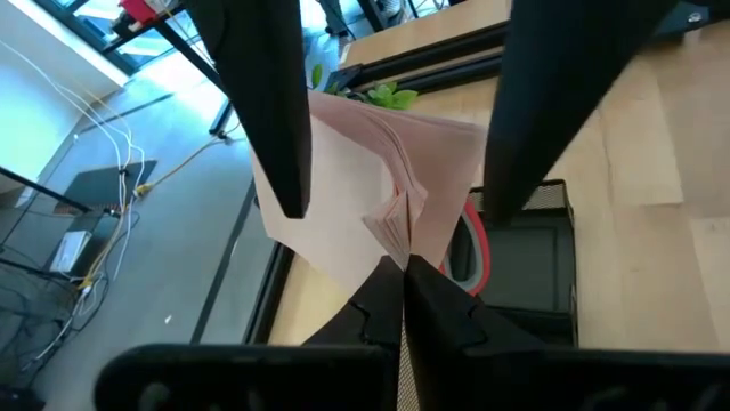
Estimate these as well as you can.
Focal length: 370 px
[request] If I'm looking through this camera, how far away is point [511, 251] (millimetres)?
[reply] Looks like 322 millimeters.
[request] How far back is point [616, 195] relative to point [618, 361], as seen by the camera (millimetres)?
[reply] Point [616, 195] is 273 millimeters farther back.
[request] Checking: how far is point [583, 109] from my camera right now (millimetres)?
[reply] Roughly 78 millimeters from the viewpoint.
